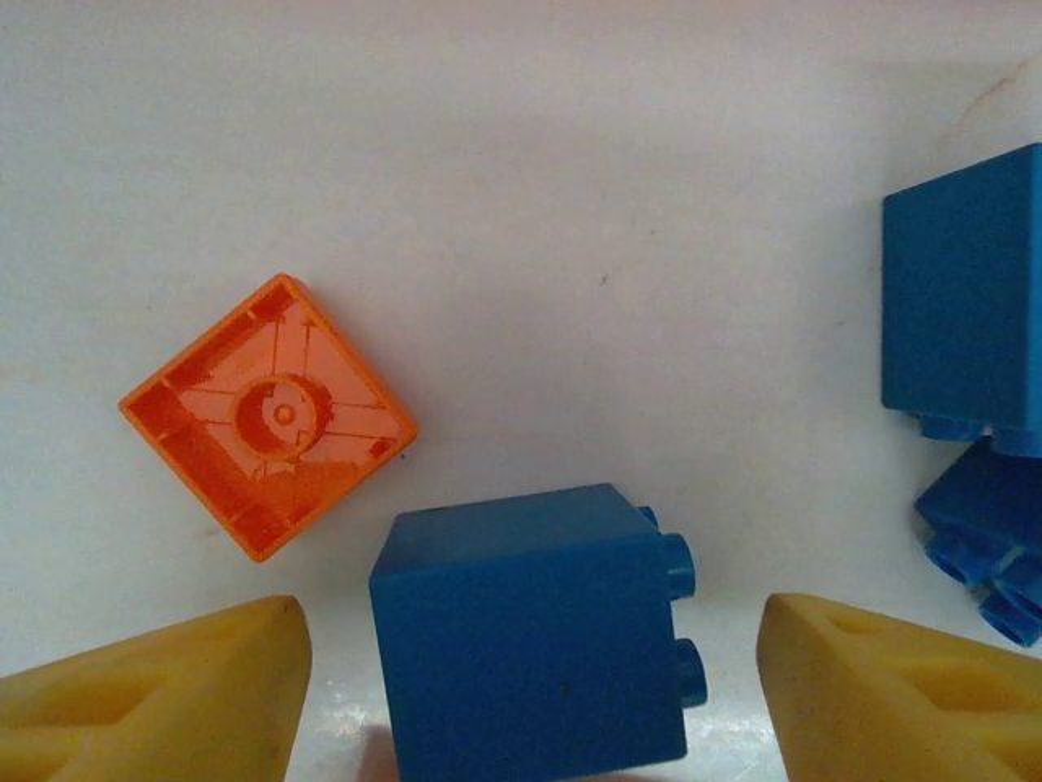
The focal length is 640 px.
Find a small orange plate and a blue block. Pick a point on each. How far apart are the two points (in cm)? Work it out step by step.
Small orange plate: at (269, 414), depth ≈ 10.1 cm
Blue block: at (538, 667), depth ≈ 8.2 cm
Difference across the image ≈ 5.3 cm
Depth difference = 10.1 − 8.2 = 1.9 cm
Straight-line distance = √(difference across the image² + depth difference²) = √(5.3² + 1.9²) = 5.6 cm
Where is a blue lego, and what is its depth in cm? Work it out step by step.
Location: (961, 232)
Edges: (962, 170), (962, 440)
Span in pixels = 440 − 170 = 270 px
Real span ≈ 4.3 cm
Depth = focal length × real span ÷ span in pixels = 640 × 4.3 ÷ 270 = 10.2 cm
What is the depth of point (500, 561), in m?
0.08
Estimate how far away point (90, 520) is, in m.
0.11
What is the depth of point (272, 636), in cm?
8.3
